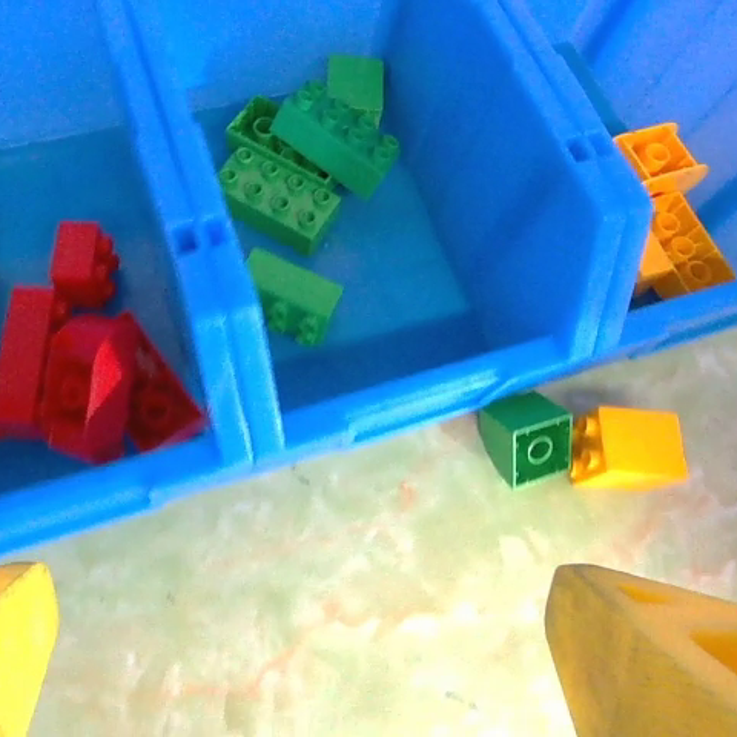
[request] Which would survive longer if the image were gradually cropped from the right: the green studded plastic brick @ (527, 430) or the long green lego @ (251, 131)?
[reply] the long green lego
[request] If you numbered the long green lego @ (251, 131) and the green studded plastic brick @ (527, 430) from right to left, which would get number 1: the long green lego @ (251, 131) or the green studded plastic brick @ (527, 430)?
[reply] the green studded plastic brick
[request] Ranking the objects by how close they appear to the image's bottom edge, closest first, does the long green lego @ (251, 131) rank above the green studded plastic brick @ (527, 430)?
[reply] no
